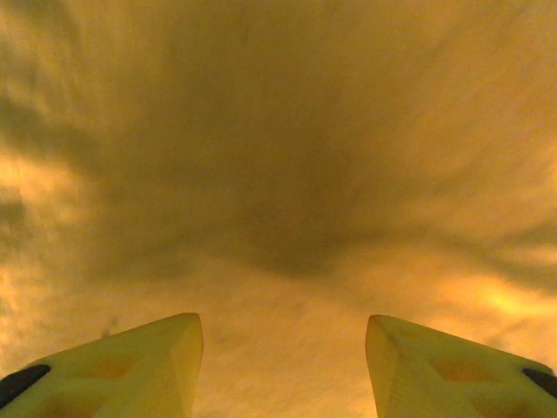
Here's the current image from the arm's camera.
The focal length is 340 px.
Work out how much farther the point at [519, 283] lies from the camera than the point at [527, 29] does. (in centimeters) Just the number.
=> 2.0
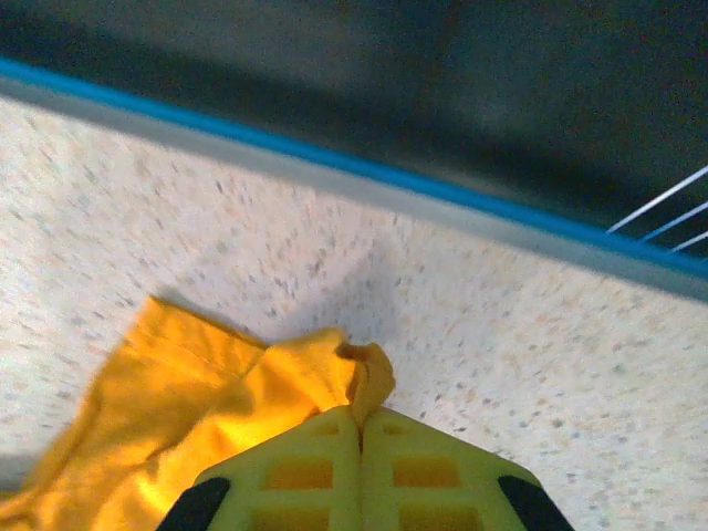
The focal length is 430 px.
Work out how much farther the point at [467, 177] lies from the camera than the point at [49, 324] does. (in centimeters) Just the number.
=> 4.6
